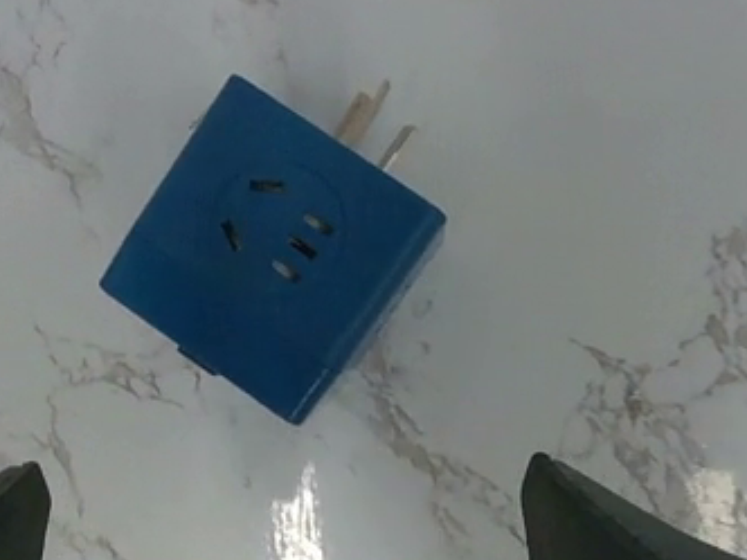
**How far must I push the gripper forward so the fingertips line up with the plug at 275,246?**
roughly 0.07 m

